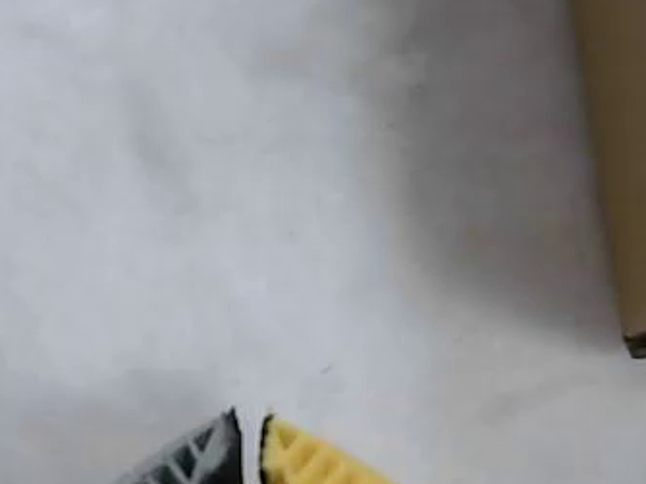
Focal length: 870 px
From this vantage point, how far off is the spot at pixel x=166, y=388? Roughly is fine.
15 cm.
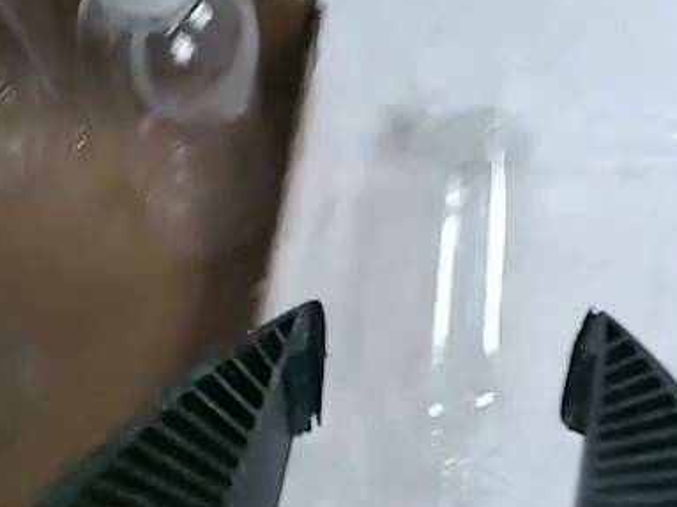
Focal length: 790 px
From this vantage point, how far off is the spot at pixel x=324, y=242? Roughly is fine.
28 cm.
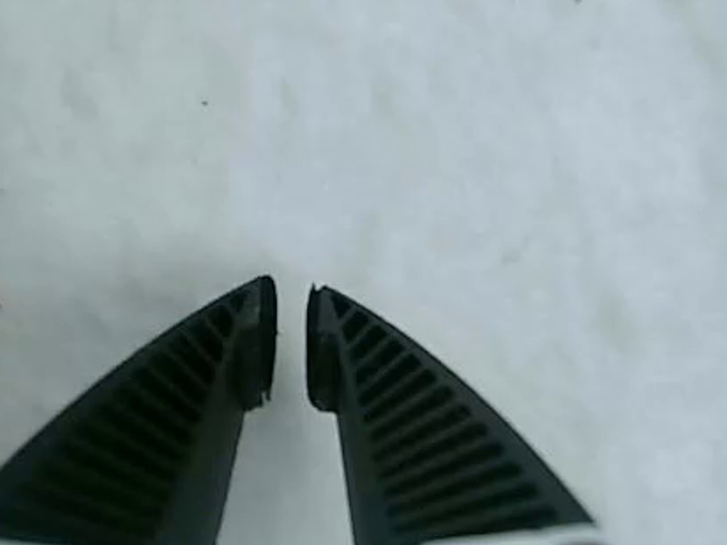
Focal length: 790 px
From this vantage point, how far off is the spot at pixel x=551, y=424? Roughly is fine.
18 cm.
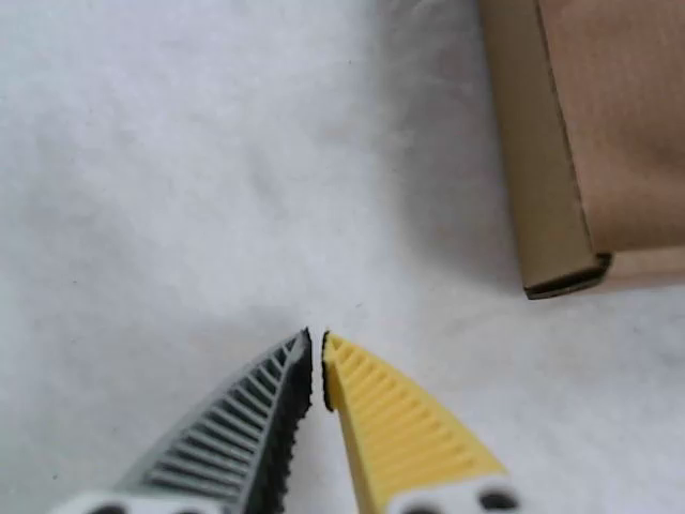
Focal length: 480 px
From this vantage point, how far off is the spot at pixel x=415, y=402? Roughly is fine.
10 cm.
